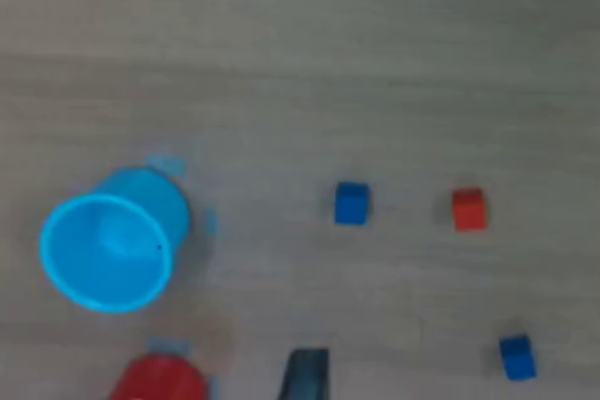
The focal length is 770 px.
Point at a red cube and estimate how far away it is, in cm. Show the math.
Location: (469, 198)
Endpoints: (469, 188), (469, 230)
Span in pixels = 230 - 188 = 42 px
Physical span ≈ 3.4 cm
Depth = focal length · physical span / span in pixels = 770 · 3.4 / 42 = 62.3 cm
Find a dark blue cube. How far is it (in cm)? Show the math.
Location: (351, 211)
Endpoints: (350, 225), (353, 182)
Span in pixels = √((353 - 350)² + (225 - 182)²) = 43 px
Physical span ≈ 3.6 cm
Depth = focal length · physical span / span in pixels = 770 · 3.6 / 43 = 64.5 cm
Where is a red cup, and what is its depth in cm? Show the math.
Location: (155, 375)
Endpoints: (121, 376), (203, 376)
Span in pixels = 203 - 121 = 82 px
Physical span ≈ 6.9 cm
Depth = focal length · physical span / span in pixels = 770 · 6.9 / 82 = 64.8 cm
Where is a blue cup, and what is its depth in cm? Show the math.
Location: (110, 241)
Endpoints: (91, 192), (153, 299)
Span in pixels = √((153 - 91)² + (299 - 192)²) = 124 px
Physical span ≈ 9.5 cm
Depth = focal length · physical span / span in pixels = 770 · 9.5 / 124 = 59.0 cm
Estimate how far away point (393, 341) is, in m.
0.682
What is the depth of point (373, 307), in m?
0.672
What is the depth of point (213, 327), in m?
0.685
